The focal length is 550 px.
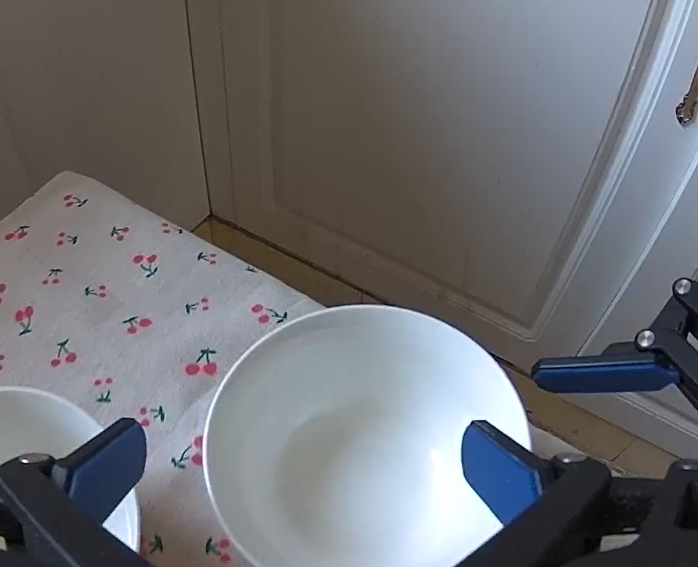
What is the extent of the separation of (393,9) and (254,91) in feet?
0.853

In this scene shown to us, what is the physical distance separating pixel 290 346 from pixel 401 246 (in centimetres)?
58.4

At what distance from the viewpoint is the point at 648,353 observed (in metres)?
0.182

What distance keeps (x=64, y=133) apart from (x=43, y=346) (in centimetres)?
43.7

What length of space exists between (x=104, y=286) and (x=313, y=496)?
15.8 centimetres

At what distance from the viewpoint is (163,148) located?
0.765 m

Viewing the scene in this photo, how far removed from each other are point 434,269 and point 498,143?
23.6 cm

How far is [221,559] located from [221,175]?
0.760 m

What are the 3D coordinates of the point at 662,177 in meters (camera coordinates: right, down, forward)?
(0.319, -0.108, 0.488)

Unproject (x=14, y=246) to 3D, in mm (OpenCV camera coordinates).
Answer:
(-199, -24, 286)

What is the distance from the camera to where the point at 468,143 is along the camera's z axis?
60.6 centimetres

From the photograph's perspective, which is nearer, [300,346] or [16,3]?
[300,346]

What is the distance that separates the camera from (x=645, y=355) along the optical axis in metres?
0.182

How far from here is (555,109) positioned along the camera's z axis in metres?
0.517

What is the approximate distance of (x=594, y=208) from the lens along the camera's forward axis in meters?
0.566

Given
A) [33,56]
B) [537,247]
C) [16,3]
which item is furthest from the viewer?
[537,247]

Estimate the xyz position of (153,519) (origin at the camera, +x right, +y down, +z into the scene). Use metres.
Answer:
(-0.079, 0.097, 0.202)

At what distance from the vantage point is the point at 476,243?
2.291 ft

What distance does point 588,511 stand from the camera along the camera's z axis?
3.13 inches

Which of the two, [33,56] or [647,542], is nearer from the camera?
[647,542]

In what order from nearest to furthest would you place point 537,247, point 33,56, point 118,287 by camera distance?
point 118,287 → point 33,56 → point 537,247

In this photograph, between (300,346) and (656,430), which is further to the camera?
(656,430)

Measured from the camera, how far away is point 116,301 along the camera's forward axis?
0.271 meters
